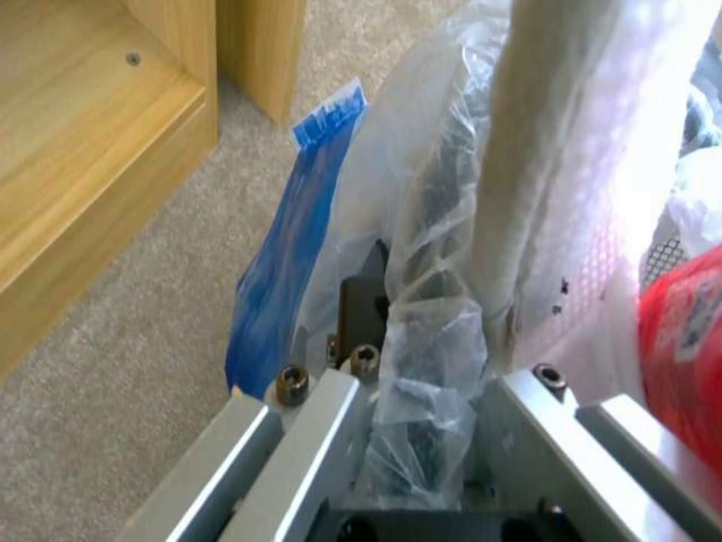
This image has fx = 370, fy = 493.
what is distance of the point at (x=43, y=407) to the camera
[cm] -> Approx. 34.6 centimeters.
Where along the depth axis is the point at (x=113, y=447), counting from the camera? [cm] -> Approx. 35.4 centimeters.
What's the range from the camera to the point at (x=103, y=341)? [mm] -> Approx. 379 millimeters.
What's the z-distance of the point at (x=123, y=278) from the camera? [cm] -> Approx. 40.4 centimeters.
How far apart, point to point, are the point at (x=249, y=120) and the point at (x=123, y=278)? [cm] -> Approx. 23.4 centimeters.
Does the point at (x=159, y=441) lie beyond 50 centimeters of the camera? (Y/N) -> N.
